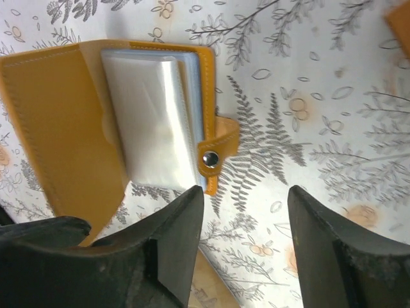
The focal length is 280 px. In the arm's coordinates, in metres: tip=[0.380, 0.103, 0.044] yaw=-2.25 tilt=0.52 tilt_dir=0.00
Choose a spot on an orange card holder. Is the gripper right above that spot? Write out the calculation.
Orange card holder: at (56, 122)
Going straight down, the gripper lands at: (265, 159)
Gap right in the picture ≈ -0.101 m
Gap up in the picture ≈ 0.034 m
Picture right, in the arm's axes = (cos(yaw), sin(yaw)) = (cos(-2.25), sin(-2.25)) = (-0.628, -0.778)
Picture up, in the arm's axes = (-sin(yaw), cos(yaw)) = (0.778, -0.628)
Move = gap right × picture right + gap up × picture up = -0.101 × (-0.628, -0.778) + 0.034 × (0.778, -0.628) = (0.090, 0.057) m
Goal = tip + move = (0.380, 0.103) + (0.090, 0.057) = (0.470, 0.160) m
Length of the move = √(0.090² + 0.057²) = 0.107 m
Lined up (within 0.02 m)? 0.107 ≥ 0.02, so no
